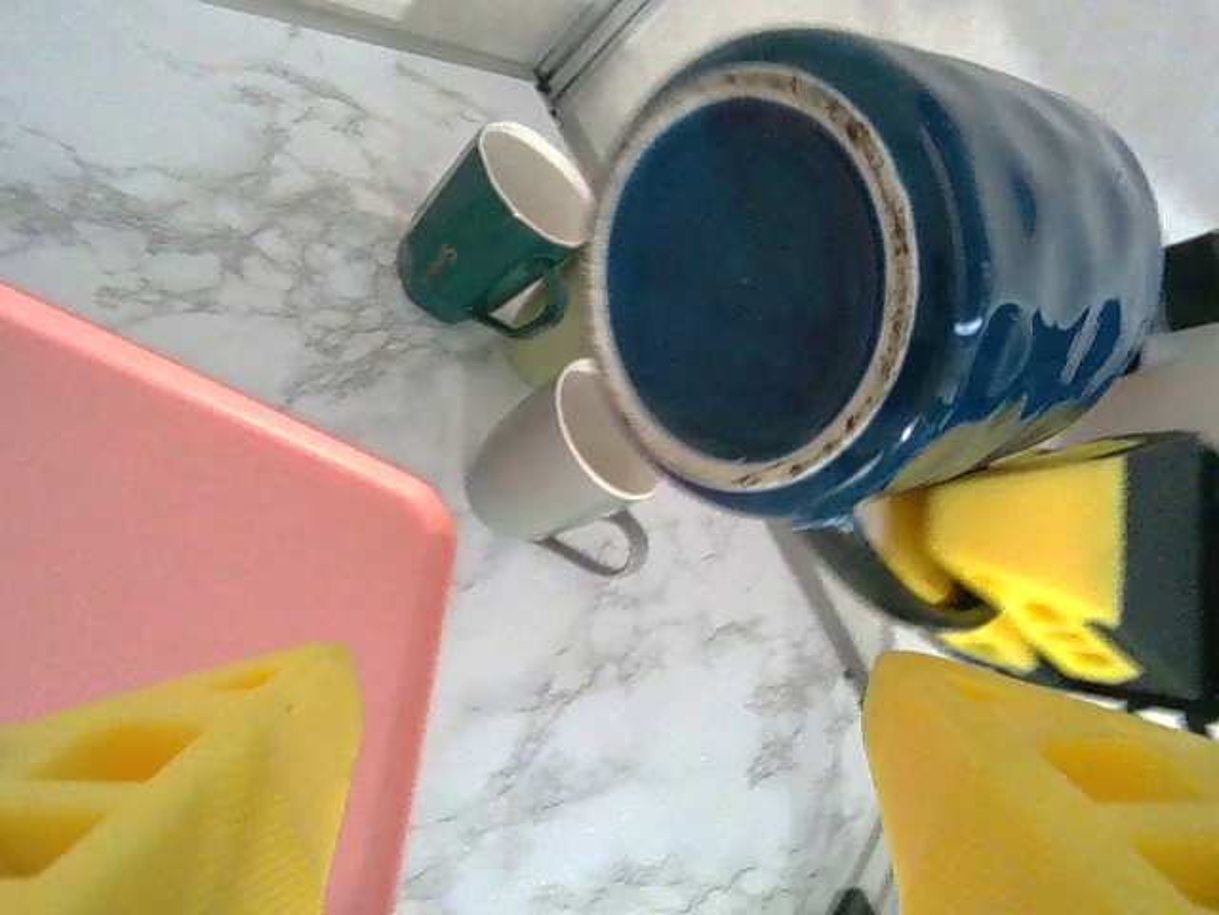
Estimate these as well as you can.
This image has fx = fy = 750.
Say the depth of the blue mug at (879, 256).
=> 10.9 cm
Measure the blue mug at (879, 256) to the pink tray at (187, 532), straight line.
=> 31.2 cm
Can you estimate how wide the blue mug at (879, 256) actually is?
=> 7.7 cm
